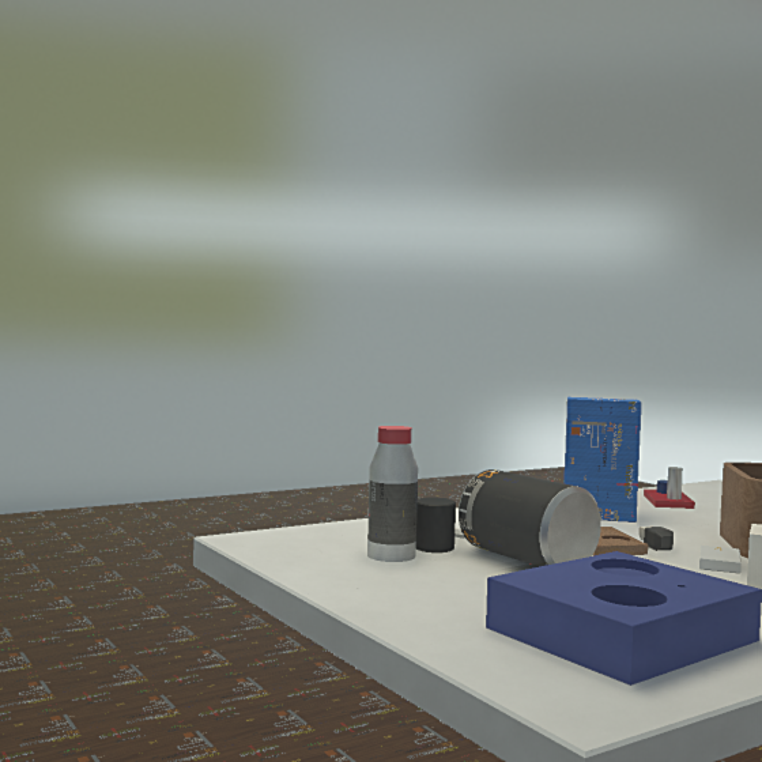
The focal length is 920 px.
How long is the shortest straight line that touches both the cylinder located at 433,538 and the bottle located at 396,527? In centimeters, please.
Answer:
1.1
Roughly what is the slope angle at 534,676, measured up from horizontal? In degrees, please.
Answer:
0
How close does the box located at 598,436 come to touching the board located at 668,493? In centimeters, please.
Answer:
7.7
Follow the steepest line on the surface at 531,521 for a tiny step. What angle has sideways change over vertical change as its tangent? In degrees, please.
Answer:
14
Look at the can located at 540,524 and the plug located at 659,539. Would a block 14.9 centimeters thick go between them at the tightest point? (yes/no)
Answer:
no
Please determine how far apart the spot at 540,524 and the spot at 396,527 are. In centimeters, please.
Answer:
12.6
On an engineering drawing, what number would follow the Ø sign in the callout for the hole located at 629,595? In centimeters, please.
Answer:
4.8
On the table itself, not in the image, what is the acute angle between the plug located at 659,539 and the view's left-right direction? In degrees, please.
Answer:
75
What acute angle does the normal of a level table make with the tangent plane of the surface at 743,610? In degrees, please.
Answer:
0
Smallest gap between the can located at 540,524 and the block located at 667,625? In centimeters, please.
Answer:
5.9
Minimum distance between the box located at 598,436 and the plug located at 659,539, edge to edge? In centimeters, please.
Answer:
8.9
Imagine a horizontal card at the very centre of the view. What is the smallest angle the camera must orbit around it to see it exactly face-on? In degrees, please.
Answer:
86
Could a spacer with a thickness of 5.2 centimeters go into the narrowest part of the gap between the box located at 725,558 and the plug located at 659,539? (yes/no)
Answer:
no
